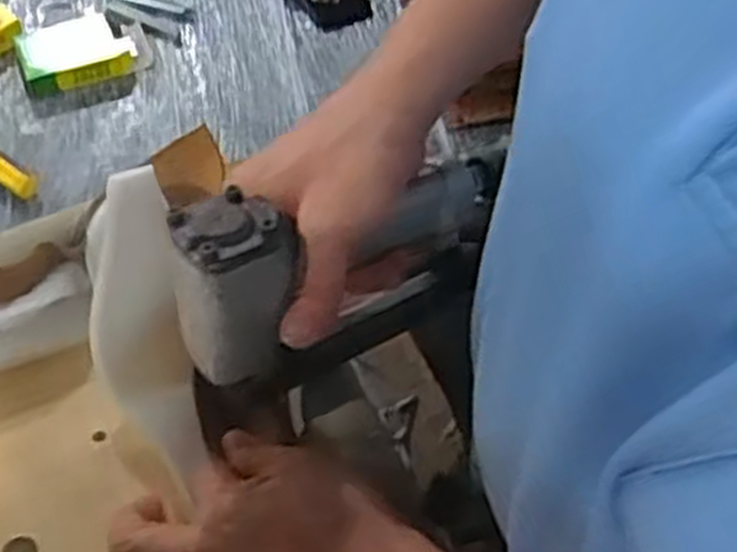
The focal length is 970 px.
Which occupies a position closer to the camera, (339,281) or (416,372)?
(339,281)

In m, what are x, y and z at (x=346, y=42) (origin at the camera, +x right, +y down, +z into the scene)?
(-0.027, -0.291, 1.215)

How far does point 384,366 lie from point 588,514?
30.6 cm

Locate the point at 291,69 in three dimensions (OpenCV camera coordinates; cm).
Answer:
(-9.4, -25.3, 118.5)

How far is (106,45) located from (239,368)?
0.78m

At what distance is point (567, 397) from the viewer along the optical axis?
0.33 metres

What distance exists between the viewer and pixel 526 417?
1.191 ft

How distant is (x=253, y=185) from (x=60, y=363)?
0.19 m

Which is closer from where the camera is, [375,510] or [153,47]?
[375,510]

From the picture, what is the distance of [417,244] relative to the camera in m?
0.53

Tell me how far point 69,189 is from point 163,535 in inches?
26.10

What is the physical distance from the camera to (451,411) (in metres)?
0.63

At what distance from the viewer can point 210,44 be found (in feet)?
3.90

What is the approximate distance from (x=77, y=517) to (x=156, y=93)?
70.5cm

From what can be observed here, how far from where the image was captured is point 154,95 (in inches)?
44.67

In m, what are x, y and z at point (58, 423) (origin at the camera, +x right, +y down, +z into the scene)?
(-0.178, 0.085, 0.558)

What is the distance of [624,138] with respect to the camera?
0.28 m

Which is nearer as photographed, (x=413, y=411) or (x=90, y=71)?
(x=413, y=411)

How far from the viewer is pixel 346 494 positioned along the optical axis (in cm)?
46.4

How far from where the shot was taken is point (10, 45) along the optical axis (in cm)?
113.5

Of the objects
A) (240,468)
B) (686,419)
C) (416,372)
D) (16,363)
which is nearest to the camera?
(686,419)

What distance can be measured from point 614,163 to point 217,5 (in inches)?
40.49

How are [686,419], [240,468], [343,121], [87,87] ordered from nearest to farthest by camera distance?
[686,419]
[343,121]
[240,468]
[87,87]
